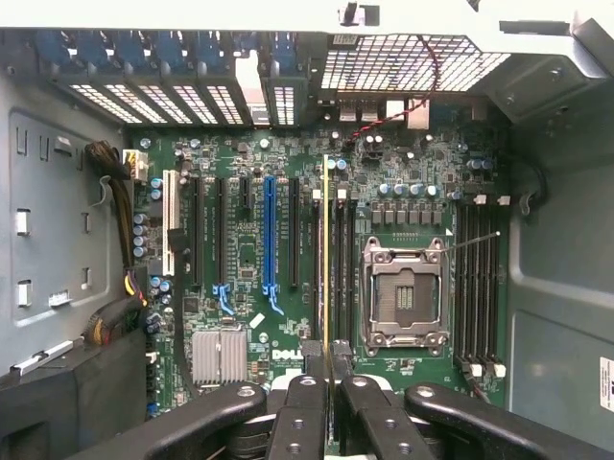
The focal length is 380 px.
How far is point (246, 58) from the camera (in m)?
0.210
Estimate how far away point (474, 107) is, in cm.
30.0
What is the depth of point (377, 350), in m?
0.324
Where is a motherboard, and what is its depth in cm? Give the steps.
Position in the image: (397, 291)
Edges: (139, 263), (506, 254)
Apparent size = √((506 - 139)² + (263 - 254)²) = 367 px
Actual size ≈ 31.6 cm
Distance from the camera = focal length × actual size / apparent size = 380 × 31.6 / 367 = 32.7 cm
